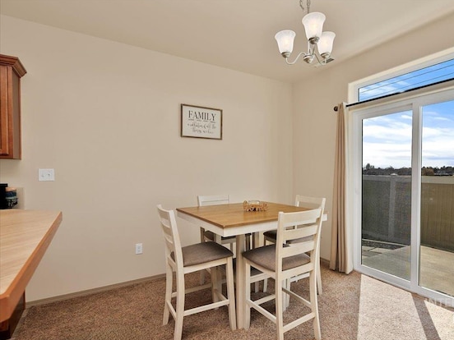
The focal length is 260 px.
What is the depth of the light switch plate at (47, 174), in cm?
248.0
